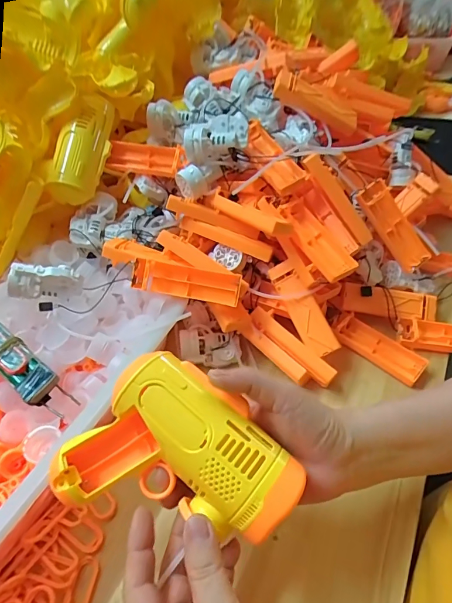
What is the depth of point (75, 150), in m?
0.441
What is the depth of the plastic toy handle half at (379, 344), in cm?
43.4
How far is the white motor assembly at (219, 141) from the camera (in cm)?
42.5
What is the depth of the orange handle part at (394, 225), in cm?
44.8
